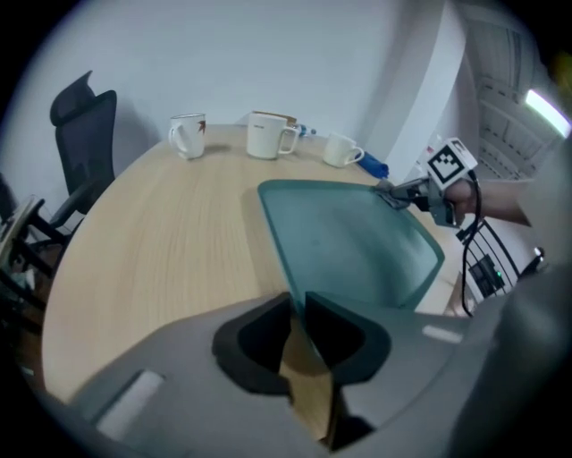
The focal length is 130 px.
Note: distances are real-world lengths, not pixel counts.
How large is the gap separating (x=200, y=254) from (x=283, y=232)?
9.5cm

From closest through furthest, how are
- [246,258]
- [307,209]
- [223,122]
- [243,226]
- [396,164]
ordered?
1. [246,258]
2. [243,226]
3. [307,209]
4. [223,122]
5. [396,164]

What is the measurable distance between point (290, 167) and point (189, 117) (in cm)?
24.6

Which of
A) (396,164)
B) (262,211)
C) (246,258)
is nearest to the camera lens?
(246,258)

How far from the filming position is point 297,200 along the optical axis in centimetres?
21.3

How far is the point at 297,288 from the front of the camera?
5.03 inches

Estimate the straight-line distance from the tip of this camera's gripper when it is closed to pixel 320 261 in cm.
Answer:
4.7

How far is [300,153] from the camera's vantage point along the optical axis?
15.97 inches

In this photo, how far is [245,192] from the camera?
201 millimetres

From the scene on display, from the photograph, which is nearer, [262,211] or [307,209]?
[262,211]

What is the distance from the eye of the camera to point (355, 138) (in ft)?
2.981

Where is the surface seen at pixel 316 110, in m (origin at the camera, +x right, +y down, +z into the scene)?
(0.179, -0.753, 0.692)

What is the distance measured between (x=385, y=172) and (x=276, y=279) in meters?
0.549

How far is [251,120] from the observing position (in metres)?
0.243

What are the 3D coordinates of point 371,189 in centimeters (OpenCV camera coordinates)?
(21.5, -10.1, 31.3)

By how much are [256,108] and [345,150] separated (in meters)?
0.620

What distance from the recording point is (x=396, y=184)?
46.6 centimetres

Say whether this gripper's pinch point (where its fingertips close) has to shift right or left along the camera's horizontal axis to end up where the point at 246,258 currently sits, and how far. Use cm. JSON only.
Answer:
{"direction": "left", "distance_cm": 5.0}

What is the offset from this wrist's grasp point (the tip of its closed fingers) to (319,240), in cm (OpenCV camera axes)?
(3.1, -3.8, 5.6)

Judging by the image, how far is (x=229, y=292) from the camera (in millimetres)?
102

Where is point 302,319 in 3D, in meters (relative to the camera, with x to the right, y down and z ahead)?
(0.012, 0.084, 0.108)

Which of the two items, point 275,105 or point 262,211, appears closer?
point 262,211

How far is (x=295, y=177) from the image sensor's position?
0.273 m

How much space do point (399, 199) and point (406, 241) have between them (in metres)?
0.122

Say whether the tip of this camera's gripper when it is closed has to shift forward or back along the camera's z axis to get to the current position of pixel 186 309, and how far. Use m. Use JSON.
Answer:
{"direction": "back", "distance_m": 0.028}

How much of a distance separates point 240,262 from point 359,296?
135mm

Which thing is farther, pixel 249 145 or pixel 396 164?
pixel 396 164
